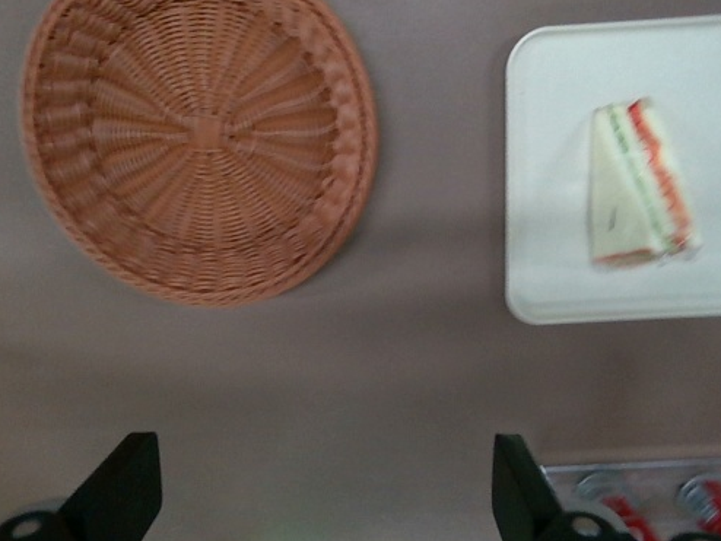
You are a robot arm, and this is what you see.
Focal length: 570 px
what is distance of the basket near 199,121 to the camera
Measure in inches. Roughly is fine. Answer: The depth of the basket near 199,121 is 20in.
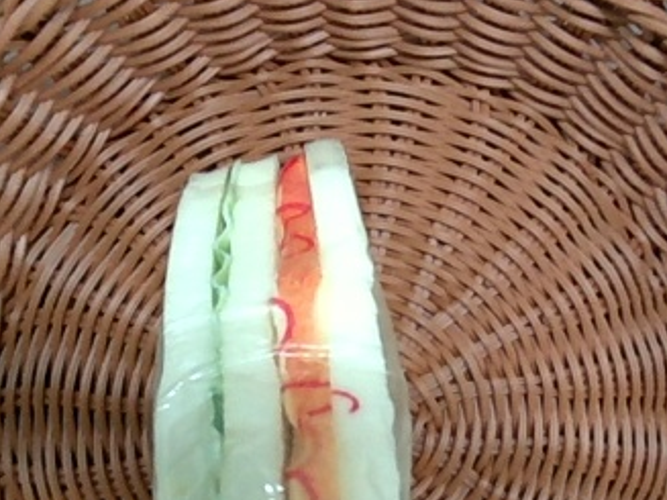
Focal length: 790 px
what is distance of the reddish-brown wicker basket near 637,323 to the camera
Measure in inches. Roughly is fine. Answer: The depth of the reddish-brown wicker basket near 637,323 is 10in.
